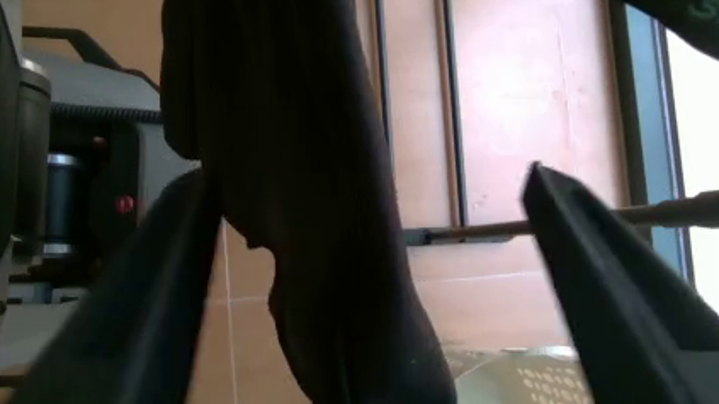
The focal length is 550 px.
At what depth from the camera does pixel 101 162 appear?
2.971 feet

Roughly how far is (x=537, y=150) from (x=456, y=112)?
224 mm

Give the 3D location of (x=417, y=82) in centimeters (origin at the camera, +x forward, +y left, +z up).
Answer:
(128.7, -13.3, 27.8)

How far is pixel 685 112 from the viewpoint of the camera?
56.84 inches

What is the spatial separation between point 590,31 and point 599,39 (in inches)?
1.21

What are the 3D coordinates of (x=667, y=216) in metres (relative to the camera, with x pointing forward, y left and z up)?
(0.502, -0.276, -0.013)

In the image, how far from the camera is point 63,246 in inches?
34.68

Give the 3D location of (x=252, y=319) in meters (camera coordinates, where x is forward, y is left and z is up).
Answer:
(1.166, 0.230, -0.255)

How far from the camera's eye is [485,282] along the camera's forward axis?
50.61 inches

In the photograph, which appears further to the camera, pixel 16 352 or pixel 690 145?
pixel 690 145

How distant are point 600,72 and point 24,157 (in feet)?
4.416

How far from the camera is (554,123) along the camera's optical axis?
136.3cm

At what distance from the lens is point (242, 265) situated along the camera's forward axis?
1.167 meters

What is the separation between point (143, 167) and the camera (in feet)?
2.915

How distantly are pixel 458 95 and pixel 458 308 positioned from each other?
1.628ft

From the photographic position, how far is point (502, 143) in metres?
1.325

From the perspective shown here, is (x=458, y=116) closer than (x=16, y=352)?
No

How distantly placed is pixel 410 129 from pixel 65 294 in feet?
2.585

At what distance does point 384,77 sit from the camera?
1.268 m

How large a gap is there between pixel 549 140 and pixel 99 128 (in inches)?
39.66

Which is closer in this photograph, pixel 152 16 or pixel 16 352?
pixel 16 352
